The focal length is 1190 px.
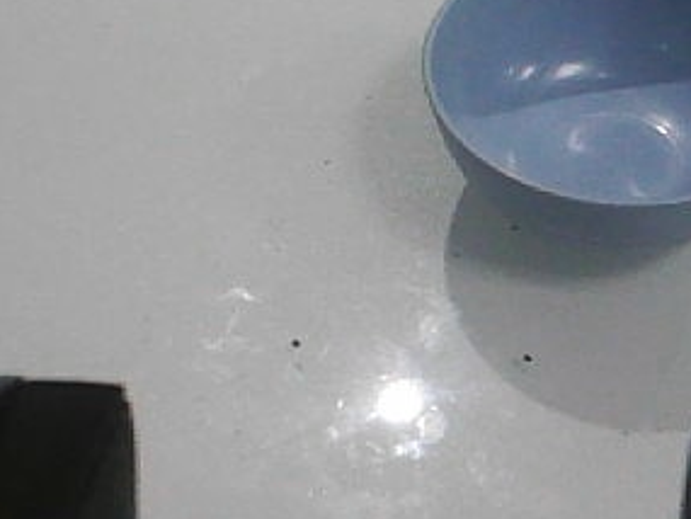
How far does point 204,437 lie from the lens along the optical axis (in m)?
0.384

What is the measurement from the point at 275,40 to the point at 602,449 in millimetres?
231

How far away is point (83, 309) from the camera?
42.2 cm

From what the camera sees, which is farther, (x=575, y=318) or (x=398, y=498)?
(x=575, y=318)

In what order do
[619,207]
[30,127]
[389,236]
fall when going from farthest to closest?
[30,127] → [389,236] → [619,207]

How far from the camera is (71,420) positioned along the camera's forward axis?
0.353 ft

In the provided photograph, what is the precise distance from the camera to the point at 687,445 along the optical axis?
1.197ft

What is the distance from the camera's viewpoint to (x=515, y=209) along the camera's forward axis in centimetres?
38.3

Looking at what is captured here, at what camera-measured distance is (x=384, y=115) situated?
469 mm

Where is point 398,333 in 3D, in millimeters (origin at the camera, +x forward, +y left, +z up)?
(402, -18, -25)

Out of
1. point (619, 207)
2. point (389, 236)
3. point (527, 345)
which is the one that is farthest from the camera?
point (389, 236)

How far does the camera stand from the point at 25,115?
0.487 m

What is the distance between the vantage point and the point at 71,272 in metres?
0.433

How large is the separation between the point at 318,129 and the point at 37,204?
109 mm

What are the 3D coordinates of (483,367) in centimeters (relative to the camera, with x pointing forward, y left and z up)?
(39.0, -4.5, -3.5)

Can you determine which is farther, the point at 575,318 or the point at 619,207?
the point at 575,318

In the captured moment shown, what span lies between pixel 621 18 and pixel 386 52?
9.9 centimetres

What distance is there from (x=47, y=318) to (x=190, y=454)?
7.9 centimetres

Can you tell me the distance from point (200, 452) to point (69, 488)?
0.287m

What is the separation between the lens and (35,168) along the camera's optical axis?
46.8 cm

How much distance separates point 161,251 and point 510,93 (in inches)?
5.67

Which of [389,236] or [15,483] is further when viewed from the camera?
[389,236]

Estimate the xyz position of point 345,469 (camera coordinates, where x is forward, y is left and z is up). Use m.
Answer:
(0.372, 0.000, -0.065)
